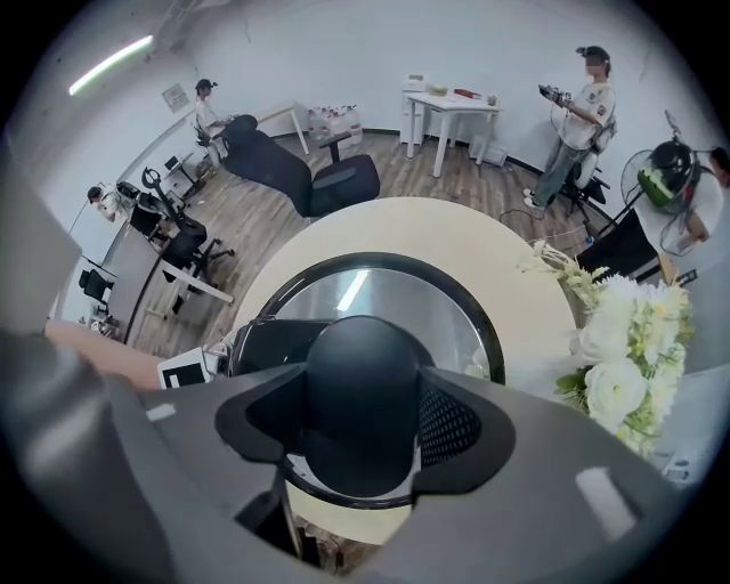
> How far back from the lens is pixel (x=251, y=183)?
Somewhere near 2.09 meters.
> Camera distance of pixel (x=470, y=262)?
Estimated at 0.42 meters.
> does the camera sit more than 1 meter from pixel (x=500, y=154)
Yes.
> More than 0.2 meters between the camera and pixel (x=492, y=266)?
Yes.
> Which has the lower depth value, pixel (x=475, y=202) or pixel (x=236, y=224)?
Pixel (x=475, y=202), by the look of it.
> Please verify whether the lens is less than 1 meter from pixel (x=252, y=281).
No.
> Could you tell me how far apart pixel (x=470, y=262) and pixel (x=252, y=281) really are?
Just about 1.62 meters.
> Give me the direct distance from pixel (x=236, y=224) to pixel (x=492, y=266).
Somewhere around 2.43 meters.
